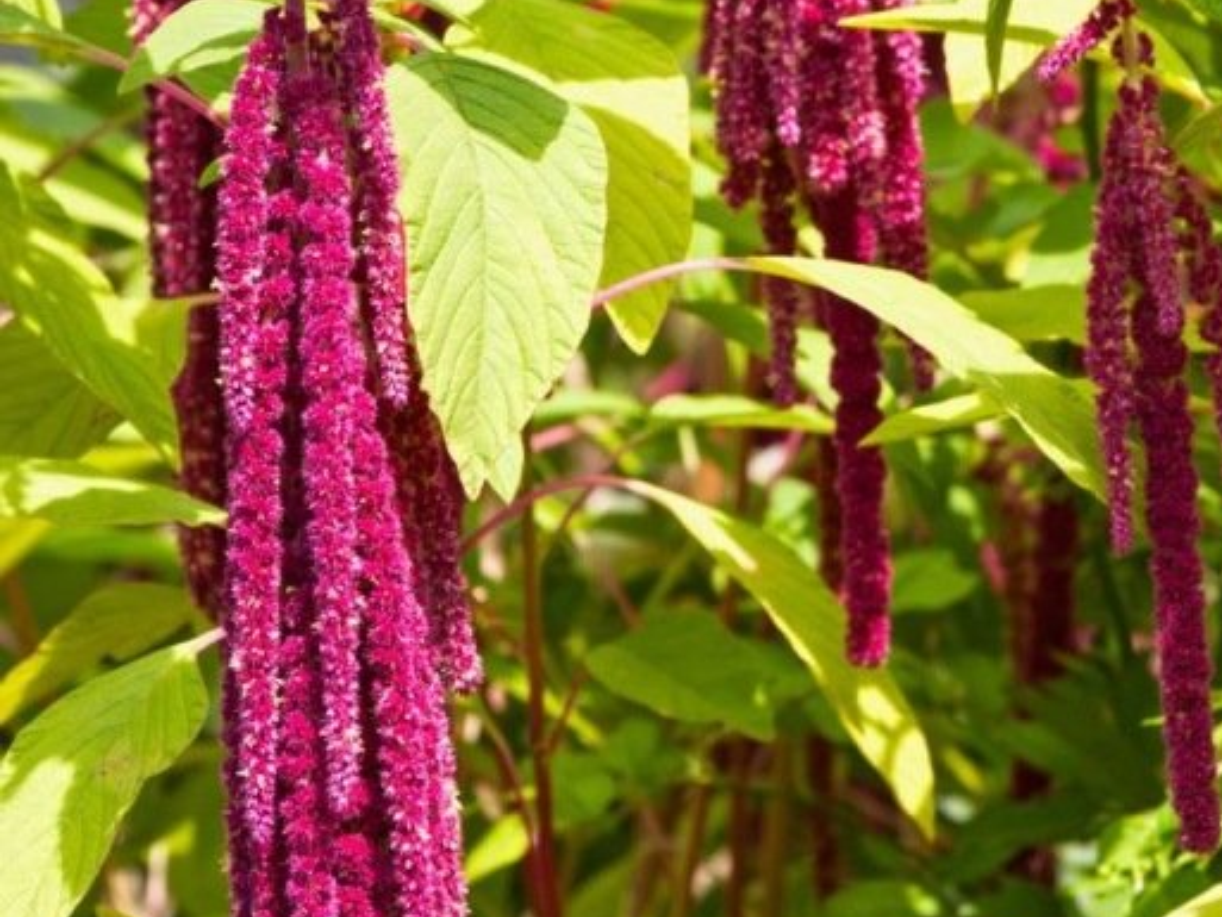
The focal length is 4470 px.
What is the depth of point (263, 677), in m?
1.280
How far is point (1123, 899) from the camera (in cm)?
178.3
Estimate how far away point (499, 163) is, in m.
1.341
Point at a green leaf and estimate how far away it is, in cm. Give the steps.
Location: (494, 244)
Edge pixels: (489, 63), (503, 491)
Apparent span = sqrt((503 - 489)^2 + (491 - 63)^2) = 428 px
Real span: about 12.8 cm
Depth = focal length * real span / apparent span = 4470 * 12.8 / 428 = 133.7 cm
